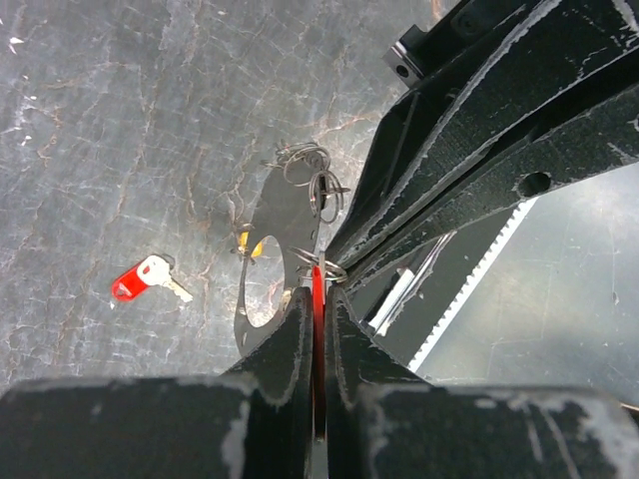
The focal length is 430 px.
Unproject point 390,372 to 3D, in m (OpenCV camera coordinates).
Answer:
(0.013, 0.024, 0.077)

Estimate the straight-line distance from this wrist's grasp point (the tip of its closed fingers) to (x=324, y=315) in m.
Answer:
0.036

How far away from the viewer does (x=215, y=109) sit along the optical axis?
0.373m

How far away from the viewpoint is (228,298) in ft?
1.321

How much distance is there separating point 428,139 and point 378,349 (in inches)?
2.72

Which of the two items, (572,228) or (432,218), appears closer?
(432,218)

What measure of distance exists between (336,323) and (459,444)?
75 mm

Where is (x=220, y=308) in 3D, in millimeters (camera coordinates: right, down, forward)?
(-92, 64, 402)

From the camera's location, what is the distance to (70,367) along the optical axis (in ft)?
1.244

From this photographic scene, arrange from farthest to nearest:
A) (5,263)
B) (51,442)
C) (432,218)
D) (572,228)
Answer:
(572,228), (5,263), (432,218), (51,442)

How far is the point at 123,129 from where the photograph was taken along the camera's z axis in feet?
1.177

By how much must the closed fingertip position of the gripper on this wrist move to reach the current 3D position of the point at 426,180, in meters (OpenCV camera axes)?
(0.033, -0.037, -0.017)

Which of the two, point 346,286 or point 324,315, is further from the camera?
point 346,286

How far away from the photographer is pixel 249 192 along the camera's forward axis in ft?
1.285

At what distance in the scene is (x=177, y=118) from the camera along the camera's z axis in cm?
36.7

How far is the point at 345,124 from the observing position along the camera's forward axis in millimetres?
402

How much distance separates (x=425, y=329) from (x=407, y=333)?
2.1cm

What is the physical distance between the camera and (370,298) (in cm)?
43.7

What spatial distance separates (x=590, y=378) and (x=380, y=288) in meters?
0.309

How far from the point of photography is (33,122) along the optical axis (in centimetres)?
34.3

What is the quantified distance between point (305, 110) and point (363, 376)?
0.347m

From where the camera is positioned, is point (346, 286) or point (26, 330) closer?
point (346, 286)

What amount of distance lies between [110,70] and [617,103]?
0.360m

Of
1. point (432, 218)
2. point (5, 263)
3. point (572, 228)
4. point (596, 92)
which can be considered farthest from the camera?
point (572, 228)

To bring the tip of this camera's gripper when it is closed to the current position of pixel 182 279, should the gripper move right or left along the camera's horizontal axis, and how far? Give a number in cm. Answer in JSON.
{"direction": "left", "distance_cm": 12.4}

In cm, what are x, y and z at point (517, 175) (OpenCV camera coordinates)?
(5.8, -1.9, 12.5)

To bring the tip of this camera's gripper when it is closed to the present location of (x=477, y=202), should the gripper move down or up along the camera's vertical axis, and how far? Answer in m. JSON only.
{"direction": "up", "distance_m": 0.031}
